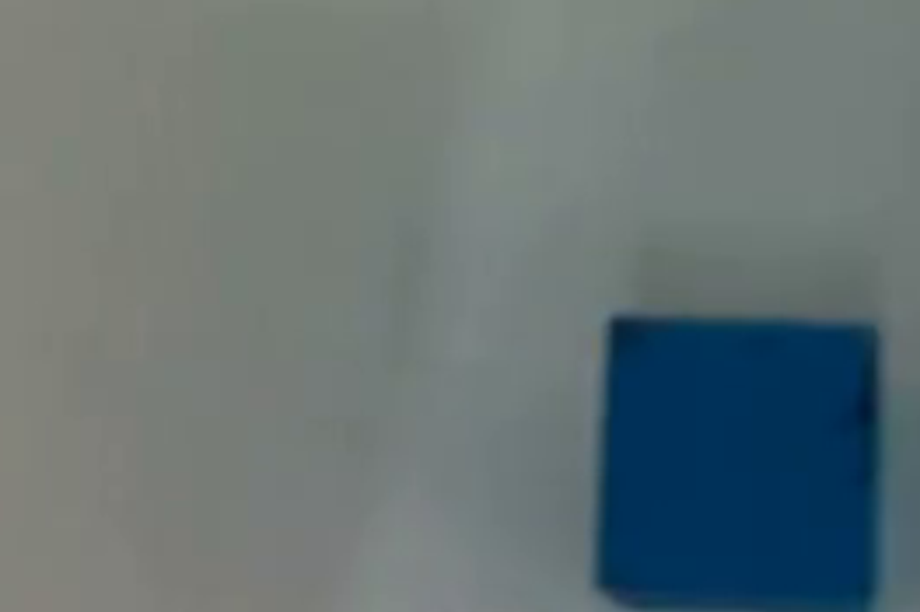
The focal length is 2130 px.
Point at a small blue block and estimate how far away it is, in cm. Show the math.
Position in the image: (746, 424)
Endpoints: (736, 610), (744, 324)
Span in the image = √((744 - 736)² + (610 - 324)²) = 286 px
Actual span ≈ 5.0 cm
Depth = focal length × actual span / span in the image = 2130 × 5.0 / 286 = 37.2 cm
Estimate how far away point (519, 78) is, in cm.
45.5
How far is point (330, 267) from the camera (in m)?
0.445
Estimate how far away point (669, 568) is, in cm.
36.9
